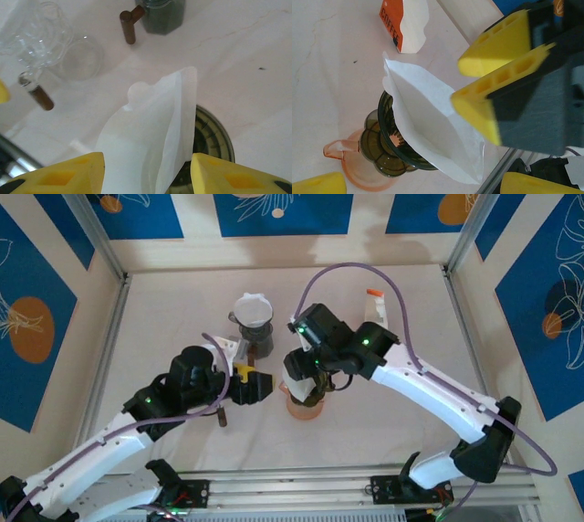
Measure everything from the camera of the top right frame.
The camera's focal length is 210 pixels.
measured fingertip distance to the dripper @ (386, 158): 6.6 inches
